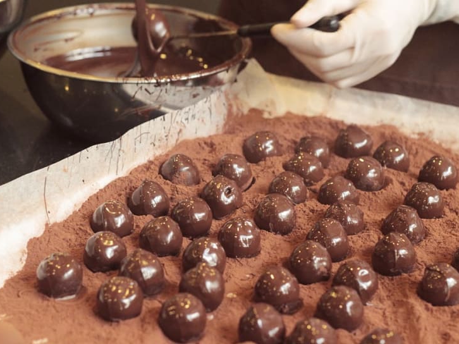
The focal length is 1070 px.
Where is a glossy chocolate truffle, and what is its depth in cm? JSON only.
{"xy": [59, 276], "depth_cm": 67.3}
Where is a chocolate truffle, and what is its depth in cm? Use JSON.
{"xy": [279, 289], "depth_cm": 66.8}
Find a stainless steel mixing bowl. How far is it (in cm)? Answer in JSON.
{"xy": [110, 92], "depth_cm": 81.4}
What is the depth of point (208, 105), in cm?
88.2
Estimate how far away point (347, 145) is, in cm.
86.5
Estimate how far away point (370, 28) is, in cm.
82.9
